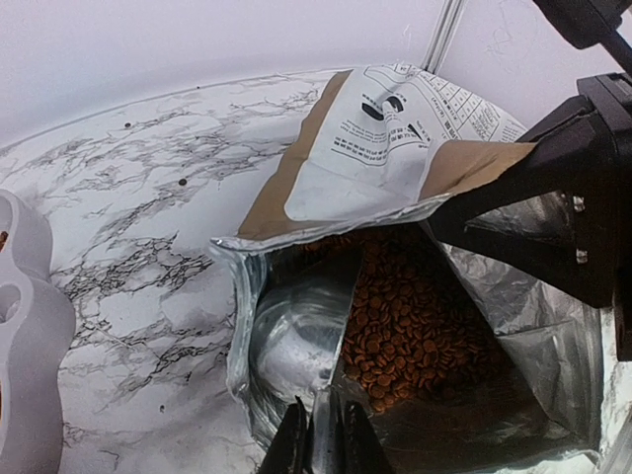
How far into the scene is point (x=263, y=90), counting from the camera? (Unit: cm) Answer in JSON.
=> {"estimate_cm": 48.4}
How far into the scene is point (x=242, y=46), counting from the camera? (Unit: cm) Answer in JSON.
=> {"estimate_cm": 48.3}
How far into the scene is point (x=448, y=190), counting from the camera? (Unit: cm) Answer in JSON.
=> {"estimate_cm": 9.9}
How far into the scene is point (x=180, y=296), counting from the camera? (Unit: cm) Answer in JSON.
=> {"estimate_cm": 25.8}
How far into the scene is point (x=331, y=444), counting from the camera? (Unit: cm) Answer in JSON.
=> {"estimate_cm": 6.9}
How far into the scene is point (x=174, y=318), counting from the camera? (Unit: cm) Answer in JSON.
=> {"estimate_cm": 24.6}
